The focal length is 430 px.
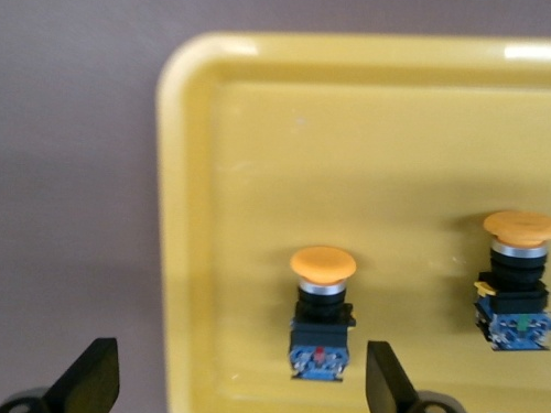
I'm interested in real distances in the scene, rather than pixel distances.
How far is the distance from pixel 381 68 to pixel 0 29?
0.762 feet

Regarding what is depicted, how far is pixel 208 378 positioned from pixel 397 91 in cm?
22.7

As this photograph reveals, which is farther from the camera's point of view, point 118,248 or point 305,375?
point 118,248

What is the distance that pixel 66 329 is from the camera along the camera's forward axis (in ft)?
0.997

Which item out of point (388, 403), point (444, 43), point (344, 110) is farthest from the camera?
point (344, 110)

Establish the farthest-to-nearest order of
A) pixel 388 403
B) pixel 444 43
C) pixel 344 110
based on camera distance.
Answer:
pixel 344 110 → pixel 444 43 → pixel 388 403

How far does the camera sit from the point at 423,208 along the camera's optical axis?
26.5 cm

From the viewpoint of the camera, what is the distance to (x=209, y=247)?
0.281m

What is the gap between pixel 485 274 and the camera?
265 mm

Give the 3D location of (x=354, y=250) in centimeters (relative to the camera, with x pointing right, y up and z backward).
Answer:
(5.1, -2.8, -27.6)

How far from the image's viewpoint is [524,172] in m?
0.256

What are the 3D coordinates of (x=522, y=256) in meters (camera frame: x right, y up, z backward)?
(0.138, -0.028, -0.238)

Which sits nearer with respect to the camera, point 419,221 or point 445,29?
point 445,29

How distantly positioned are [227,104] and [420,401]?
0.197 m

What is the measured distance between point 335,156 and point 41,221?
200 millimetres

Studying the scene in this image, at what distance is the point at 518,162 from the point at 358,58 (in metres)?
0.118

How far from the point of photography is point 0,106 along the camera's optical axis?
10.60 inches

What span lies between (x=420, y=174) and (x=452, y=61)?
0.224ft

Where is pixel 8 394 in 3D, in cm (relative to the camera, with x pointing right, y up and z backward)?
(-20.1, -14.1, -32.0)

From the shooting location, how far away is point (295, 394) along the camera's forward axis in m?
0.303

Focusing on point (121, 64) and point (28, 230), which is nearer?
point (121, 64)

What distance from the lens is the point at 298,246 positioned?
277 mm

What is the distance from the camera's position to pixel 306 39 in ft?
0.737
